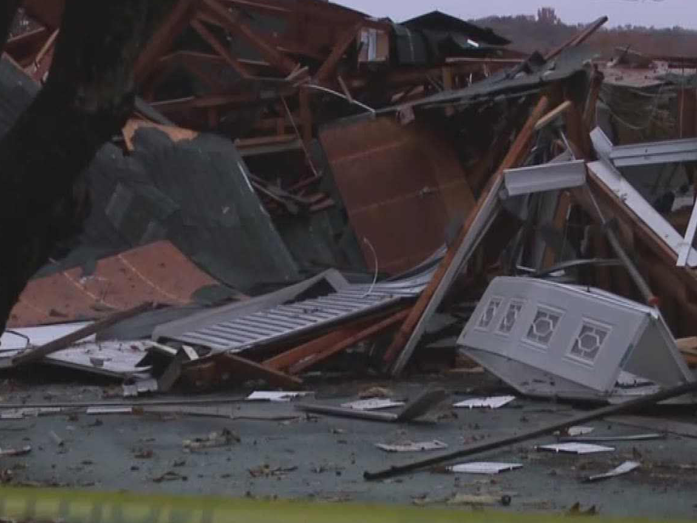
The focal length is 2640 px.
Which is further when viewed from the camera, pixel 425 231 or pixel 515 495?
pixel 425 231

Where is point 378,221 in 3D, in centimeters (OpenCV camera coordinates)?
(46, -61, 4013)

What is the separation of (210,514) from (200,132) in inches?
1375

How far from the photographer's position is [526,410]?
22.2 metres

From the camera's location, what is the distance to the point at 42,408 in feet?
76.1

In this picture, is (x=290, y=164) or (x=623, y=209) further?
(x=290, y=164)

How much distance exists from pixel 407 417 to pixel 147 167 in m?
16.3

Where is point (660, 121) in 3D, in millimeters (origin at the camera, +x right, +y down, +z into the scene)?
(4847, -2181, 41035)

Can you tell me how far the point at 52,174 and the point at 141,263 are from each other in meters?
26.4

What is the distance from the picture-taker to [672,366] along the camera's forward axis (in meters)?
21.9

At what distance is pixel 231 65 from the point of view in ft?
136

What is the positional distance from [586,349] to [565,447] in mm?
4108

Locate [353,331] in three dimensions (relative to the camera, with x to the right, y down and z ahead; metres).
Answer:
(0.05, 0.72, 27.00)

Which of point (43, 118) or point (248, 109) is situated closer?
point (43, 118)

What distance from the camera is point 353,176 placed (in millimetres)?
40461

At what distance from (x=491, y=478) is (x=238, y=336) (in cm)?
1084

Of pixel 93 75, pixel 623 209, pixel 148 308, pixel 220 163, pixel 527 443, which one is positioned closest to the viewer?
pixel 93 75

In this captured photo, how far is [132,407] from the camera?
2312 cm

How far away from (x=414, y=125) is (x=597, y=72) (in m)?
10.1

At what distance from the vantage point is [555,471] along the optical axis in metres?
16.7

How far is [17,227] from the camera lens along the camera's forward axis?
792 cm

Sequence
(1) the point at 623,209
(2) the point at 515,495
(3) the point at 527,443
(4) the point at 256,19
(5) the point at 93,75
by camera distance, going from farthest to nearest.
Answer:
1. (4) the point at 256,19
2. (1) the point at 623,209
3. (3) the point at 527,443
4. (2) the point at 515,495
5. (5) the point at 93,75

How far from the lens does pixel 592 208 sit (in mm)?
26312
